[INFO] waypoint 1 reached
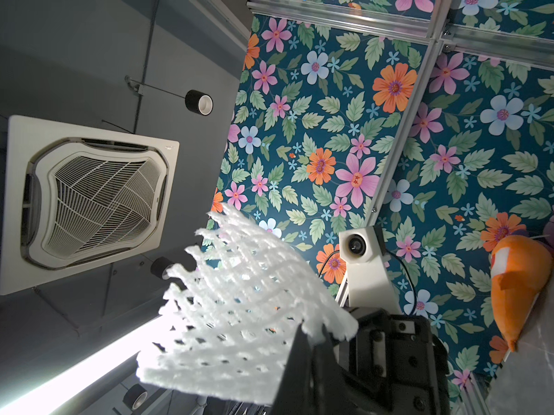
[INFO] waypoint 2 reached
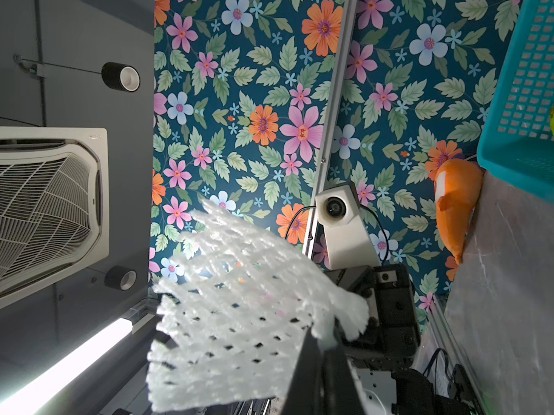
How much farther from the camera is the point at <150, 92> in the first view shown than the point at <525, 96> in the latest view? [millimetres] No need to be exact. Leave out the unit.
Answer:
1732
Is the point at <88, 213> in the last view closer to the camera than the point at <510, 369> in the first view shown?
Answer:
no
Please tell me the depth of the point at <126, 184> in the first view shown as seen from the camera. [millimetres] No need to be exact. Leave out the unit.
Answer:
1624
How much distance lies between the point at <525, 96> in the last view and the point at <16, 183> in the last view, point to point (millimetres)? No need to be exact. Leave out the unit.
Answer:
1928
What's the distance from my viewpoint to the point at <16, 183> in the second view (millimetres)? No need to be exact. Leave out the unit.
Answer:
1417
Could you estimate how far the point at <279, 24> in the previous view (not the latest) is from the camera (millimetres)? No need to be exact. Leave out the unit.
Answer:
702
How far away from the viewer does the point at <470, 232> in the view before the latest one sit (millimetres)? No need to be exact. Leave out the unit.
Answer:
550
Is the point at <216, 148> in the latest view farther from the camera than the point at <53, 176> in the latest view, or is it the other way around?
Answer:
point at <53, 176> in the latest view
